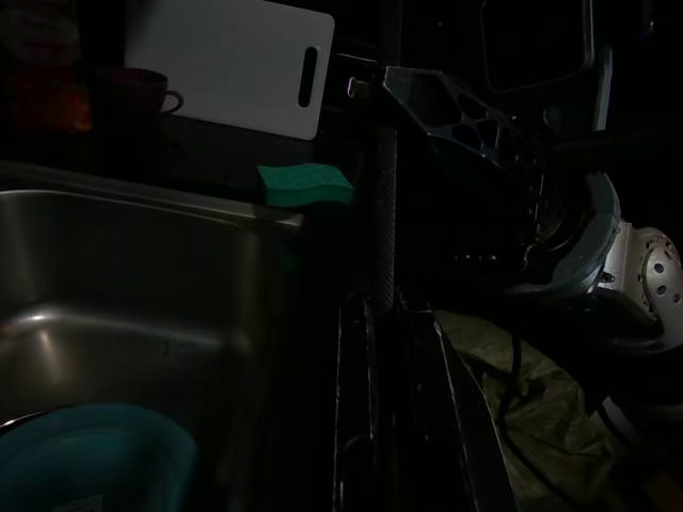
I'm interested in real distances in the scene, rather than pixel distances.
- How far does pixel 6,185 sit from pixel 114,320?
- 19.7 centimeters
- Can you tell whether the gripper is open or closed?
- Too dark to tell.
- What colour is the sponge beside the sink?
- The sponge is green.
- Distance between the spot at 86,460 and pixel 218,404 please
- 14.3 centimeters
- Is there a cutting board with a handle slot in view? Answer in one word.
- Yes
